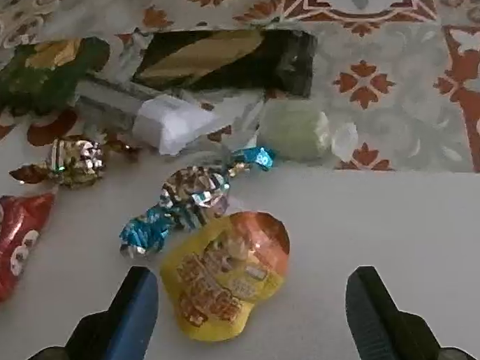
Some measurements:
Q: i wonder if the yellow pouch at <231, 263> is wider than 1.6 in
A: no
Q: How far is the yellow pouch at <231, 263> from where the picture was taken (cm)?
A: 13.1
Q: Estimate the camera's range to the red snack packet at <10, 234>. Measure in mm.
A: 153
